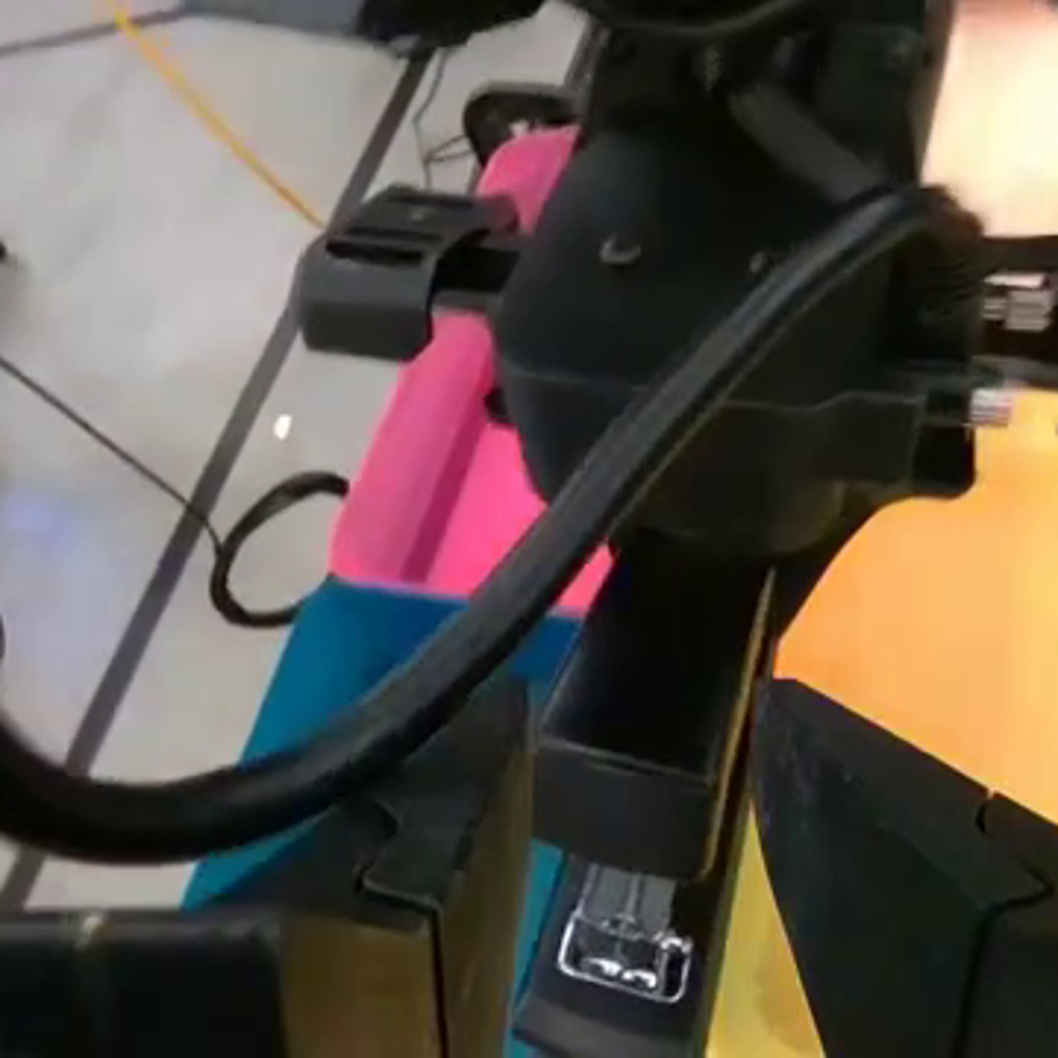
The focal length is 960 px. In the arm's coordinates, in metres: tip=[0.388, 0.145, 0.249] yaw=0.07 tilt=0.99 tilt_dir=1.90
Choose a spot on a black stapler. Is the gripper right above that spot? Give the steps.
Black stapler: at (645, 794)
Spot straight below the gripper: (698, 793)
Gap right in the image ≈ -0.008 m
Gap up in the image ≈ 0.001 m
Image right, in the arm's axes = (cos(yaw), sin(yaw)) = (cos(0.07), sin(0.07)) = (0.998, 0.070)
Image up, in the arm's axes = (-sin(yaw), cos(yaw)) = (-0.070, 0.998)
Move = gap right × image right + gap up × image up = -0.008 × (0.998, 0.070) + 0.001 × (-0.070, 0.998) = (-0.008, 0.000) m
Target = tip + move = (0.388, 0.145) + (-0.008, 0.000) = (0.380, 0.145) m
Length of the move = √((-0.008)² + 0.000²) = 0.008 m
Lined up (within 0.02 m)? 0.008 < 0.02, so yes
